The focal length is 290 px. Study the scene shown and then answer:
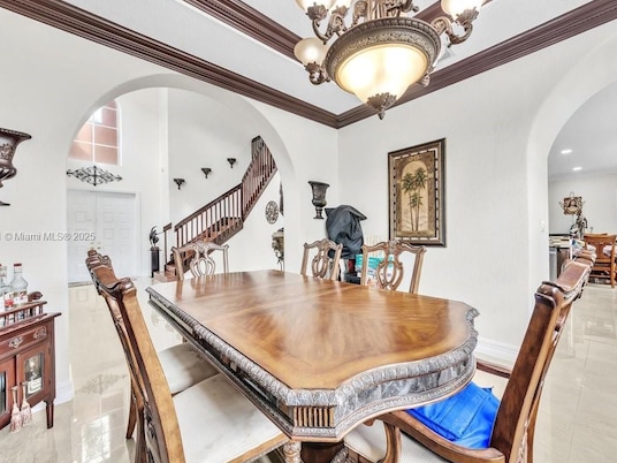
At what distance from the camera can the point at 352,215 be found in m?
3.64

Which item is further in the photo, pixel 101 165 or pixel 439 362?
pixel 101 165

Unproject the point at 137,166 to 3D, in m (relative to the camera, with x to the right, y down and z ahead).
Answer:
(-3.94, -1.50, 6.92)

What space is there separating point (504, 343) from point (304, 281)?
74.9 inches

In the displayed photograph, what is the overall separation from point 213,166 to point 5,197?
226 inches

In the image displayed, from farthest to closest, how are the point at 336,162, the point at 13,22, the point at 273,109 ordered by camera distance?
the point at 336,162 → the point at 273,109 → the point at 13,22

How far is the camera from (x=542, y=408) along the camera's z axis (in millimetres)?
1781

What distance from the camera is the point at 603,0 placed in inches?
77.0

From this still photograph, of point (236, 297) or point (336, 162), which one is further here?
point (336, 162)

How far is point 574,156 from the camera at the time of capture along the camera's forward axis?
19.4 feet

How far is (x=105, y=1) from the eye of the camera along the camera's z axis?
2051 millimetres

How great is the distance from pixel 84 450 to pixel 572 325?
4.56m

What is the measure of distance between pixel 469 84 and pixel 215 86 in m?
2.43

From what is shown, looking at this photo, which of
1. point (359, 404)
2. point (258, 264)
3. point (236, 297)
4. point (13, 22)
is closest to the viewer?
point (359, 404)

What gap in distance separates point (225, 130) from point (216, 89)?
4.84 meters

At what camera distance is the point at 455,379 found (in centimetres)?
83

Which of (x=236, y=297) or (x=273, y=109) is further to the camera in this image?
(x=273, y=109)

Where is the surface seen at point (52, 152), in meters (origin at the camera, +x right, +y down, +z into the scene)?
(-1.76, -0.54, 2.08)

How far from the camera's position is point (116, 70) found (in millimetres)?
2355

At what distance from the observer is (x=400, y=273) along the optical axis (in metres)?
2.03

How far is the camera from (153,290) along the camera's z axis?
184cm

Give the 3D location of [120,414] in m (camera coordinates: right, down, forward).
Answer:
(-1.18, 1.15, 1.85)

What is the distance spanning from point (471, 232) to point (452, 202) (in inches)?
13.6
